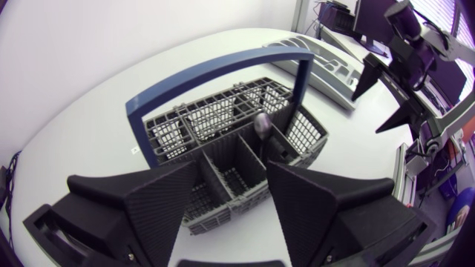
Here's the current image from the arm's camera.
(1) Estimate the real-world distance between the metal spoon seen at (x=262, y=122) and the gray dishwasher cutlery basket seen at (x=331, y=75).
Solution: 15.7 inches.
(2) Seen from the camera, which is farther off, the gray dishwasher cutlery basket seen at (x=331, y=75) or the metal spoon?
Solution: The gray dishwasher cutlery basket.
